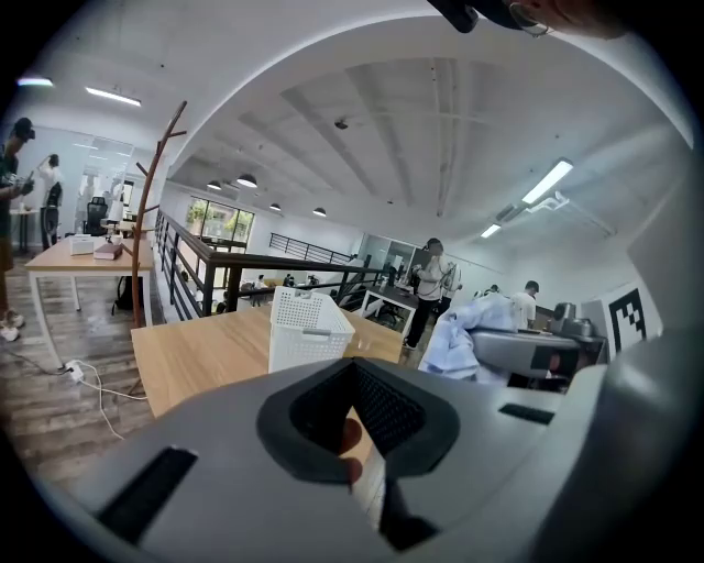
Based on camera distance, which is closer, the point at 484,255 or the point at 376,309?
the point at 376,309

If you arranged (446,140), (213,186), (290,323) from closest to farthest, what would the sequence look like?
(290,323), (446,140), (213,186)

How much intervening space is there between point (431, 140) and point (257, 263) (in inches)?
136.09

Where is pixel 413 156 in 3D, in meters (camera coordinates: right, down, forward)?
(1.378, -2.709, 3.078)

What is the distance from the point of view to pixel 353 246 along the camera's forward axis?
6505 millimetres

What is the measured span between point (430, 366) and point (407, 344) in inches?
108.96

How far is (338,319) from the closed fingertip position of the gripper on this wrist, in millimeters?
535

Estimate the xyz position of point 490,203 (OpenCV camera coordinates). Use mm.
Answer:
(3613, -1936, 3353)

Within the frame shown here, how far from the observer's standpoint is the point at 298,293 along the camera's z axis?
743 mm

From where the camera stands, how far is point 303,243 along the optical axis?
22.306 ft

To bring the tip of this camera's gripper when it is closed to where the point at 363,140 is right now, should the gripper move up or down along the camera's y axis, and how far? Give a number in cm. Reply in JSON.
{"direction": "up", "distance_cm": 316.4}

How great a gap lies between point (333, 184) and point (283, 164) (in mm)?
1982

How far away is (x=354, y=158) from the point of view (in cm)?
405.8

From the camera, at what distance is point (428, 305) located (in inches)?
94.76

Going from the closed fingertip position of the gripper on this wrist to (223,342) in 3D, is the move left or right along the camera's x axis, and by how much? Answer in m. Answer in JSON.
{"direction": "left", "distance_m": 0.488}

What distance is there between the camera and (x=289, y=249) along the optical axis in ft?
22.531

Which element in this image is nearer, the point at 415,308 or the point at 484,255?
the point at 415,308

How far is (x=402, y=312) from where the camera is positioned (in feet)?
12.772

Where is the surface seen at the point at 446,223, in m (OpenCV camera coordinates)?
(3.422, -1.968, 5.348)

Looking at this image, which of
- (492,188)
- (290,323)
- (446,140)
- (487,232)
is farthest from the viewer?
(487,232)

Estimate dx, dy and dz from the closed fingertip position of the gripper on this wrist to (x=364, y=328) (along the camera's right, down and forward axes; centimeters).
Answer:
(8.0, 27.1, 93.4)

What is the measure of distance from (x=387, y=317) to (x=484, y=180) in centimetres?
368.1

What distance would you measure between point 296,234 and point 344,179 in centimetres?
307.3

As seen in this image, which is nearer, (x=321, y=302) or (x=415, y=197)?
(x=321, y=302)

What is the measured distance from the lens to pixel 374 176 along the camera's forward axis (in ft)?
15.337

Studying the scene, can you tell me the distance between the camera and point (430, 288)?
7.824ft

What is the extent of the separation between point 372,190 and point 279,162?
3.314 metres
